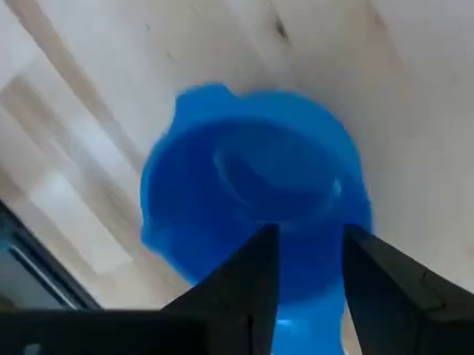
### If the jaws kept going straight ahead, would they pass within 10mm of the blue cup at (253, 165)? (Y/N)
N

